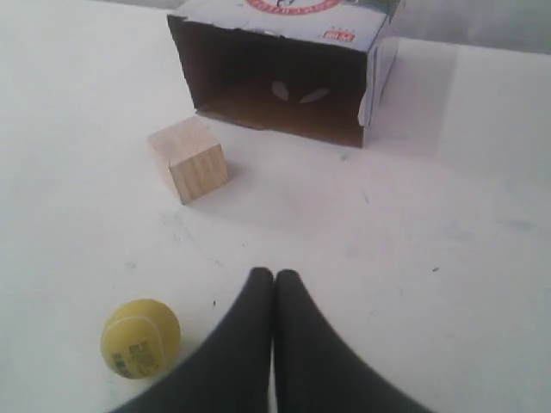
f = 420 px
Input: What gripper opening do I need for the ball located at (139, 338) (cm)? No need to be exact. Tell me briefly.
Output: I'd say 6 cm.
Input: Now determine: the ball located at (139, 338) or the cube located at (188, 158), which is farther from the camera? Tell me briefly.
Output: Probably the cube.
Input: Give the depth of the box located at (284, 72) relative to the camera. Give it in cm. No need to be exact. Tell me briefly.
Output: Close to 63 cm.
